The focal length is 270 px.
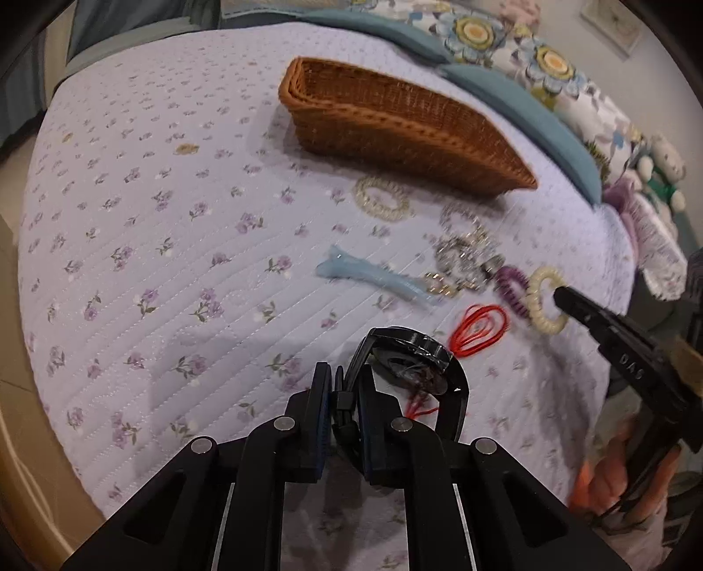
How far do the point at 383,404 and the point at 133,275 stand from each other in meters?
0.149

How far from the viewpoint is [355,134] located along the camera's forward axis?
191 millimetres

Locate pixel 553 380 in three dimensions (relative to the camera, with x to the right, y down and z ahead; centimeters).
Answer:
(17.6, 6.8, 17.3)

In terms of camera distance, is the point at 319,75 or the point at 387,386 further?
the point at 319,75

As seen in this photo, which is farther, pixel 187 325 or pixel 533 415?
pixel 533 415

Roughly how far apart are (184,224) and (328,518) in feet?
0.604

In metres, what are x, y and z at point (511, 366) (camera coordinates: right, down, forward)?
(0.119, 0.048, 0.166)

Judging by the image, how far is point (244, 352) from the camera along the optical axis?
0.125 meters

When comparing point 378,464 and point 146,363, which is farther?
point 146,363

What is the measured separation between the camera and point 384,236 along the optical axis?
0.194 metres

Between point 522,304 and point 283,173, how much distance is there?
23.2 cm

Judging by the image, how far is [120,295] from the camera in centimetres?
11.4

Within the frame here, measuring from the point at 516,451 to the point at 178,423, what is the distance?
201mm

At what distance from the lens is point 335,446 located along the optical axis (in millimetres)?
114

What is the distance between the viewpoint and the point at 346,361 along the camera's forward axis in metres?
0.139

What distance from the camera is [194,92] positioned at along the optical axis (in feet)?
0.766

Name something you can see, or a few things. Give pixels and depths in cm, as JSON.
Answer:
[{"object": "blue hair clip", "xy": [369, 274], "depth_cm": 17.3}, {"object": "black watch", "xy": [413, 351], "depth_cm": 10.9}]

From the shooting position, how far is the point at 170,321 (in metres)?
0.119
